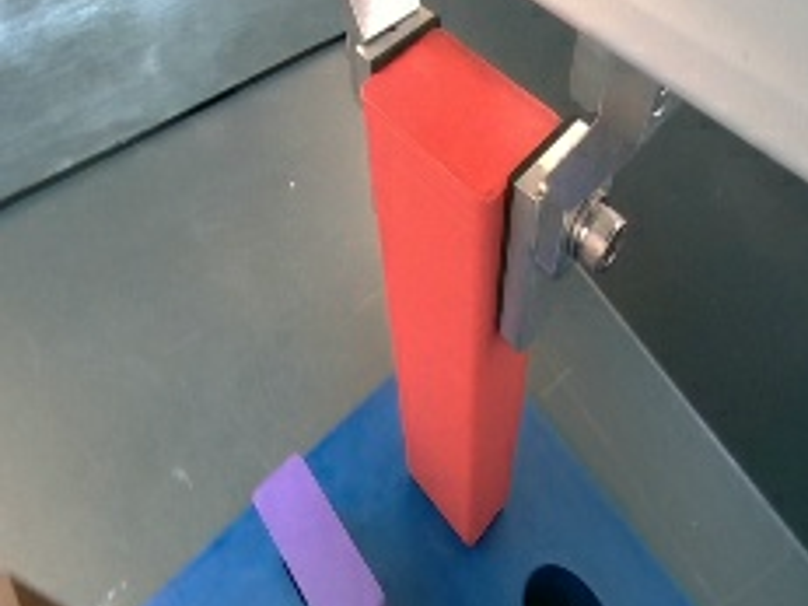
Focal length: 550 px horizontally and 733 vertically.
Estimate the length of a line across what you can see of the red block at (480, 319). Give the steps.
Actual size ≈ 14.7 cm
Opposite edges: (452, 41), (500, 505)
Size in the image = √((500 - 452)² + (505 - 41)²) = 466 px
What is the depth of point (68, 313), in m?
0.347
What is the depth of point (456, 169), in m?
0.114
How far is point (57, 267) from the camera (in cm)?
36.2
